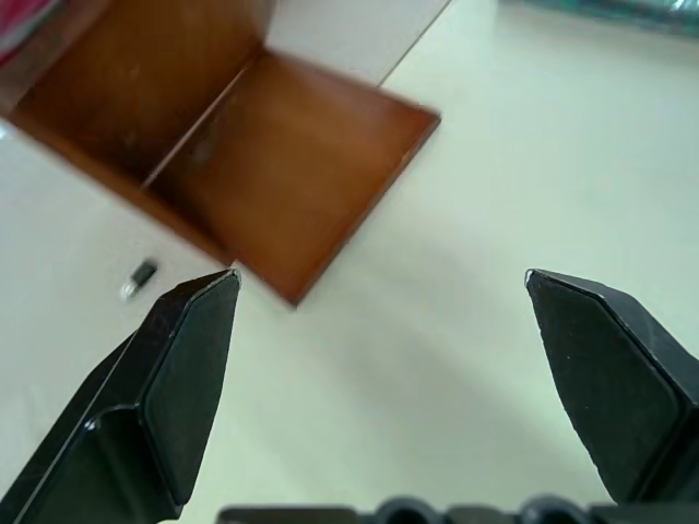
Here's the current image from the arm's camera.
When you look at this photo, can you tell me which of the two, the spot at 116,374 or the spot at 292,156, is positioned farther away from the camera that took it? the spot at 292,156
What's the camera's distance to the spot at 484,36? 0.323 metres
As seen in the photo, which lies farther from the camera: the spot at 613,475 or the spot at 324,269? the spot at 324,269
